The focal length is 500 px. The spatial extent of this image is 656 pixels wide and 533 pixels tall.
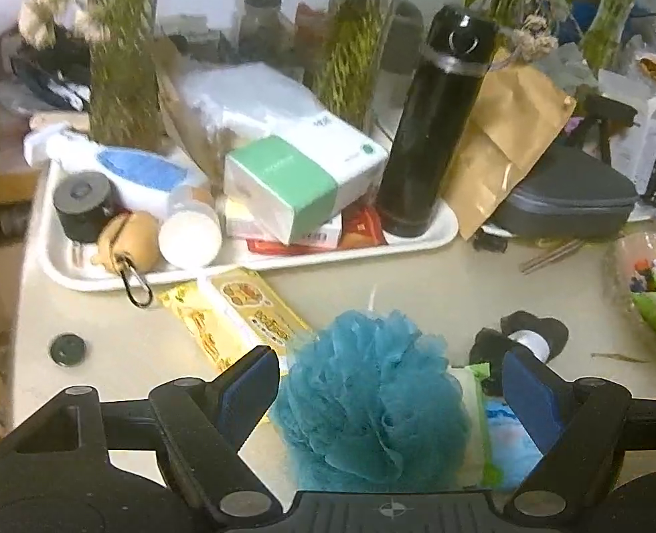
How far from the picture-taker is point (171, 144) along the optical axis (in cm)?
50.3

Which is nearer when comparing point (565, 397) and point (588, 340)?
point (565, 397)

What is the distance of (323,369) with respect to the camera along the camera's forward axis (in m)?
0.26

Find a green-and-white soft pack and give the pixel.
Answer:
(473, 419)

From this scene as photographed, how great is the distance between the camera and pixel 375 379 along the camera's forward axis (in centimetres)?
26.6

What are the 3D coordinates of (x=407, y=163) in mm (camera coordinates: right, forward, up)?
(77, 471, 100)

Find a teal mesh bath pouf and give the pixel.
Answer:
(376, 399)

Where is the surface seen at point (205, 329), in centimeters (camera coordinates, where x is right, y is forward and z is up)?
(-8.9, 35.1, -4.5)

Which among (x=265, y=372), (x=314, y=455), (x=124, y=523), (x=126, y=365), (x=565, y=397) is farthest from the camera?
(x=126, y=365)

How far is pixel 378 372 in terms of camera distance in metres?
0.27

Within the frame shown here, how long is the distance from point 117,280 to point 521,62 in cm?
46.9

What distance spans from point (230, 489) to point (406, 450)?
197 mm

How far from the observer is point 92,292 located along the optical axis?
391 mm

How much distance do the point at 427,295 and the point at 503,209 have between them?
0.14 metres

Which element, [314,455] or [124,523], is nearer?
[124,523]

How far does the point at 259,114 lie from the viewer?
0.49 metres

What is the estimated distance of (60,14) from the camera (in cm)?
21.5

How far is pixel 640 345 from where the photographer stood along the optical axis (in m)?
0.45

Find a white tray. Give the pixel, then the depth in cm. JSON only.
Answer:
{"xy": [82, 265], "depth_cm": 40.2}

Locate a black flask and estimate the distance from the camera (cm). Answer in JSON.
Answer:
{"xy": [436, 124], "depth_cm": 44.0}

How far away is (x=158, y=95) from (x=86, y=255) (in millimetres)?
170
